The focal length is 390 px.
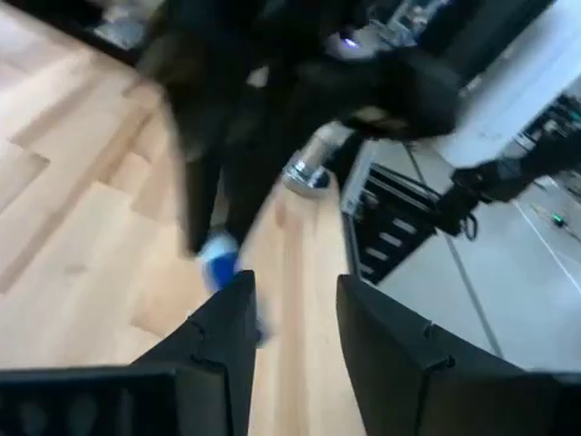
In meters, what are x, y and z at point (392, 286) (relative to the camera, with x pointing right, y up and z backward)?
(0.535, -0.361, -2.097)

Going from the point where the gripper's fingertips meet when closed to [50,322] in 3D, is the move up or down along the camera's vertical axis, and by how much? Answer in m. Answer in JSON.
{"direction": "down", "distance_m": 0.055}

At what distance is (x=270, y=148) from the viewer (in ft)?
0.507

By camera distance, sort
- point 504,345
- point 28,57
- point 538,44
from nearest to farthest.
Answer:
1. point 28,57
2. point 504,345
3. point 538,44

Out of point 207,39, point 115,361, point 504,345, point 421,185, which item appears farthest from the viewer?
point 504,345

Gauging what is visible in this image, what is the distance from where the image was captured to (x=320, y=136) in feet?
1.859

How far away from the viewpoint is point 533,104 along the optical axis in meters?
3.673

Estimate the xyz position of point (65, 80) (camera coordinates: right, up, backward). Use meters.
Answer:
(-0.286, 0.175, -0.480)

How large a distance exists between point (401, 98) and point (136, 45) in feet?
1.847

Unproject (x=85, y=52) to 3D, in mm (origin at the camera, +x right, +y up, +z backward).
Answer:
(-297, 240, -549)

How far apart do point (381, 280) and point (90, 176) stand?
614mm

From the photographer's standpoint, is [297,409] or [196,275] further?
[196,275]

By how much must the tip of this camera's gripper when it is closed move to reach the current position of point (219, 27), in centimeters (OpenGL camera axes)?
(-2.8, 8.5, -2.3)

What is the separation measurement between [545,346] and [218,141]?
295.1cm

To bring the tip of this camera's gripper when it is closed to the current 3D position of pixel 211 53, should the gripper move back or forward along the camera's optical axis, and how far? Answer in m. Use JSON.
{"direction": "forward", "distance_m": 0.024}

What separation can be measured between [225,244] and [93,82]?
470 mm

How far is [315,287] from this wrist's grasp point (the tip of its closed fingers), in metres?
0.347

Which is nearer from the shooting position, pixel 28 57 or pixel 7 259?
pixel 7 259

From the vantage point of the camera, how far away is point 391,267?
806mm

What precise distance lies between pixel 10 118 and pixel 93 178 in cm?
10.9

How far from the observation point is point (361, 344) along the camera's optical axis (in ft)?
0.290

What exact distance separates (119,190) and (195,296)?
0.140 metres

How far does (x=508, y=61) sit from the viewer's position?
139.33 inches

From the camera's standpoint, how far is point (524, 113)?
3.716 metres

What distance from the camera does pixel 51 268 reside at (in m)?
0.296

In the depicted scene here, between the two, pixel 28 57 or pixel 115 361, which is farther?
pixel 28 57

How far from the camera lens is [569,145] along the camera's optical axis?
0.645m
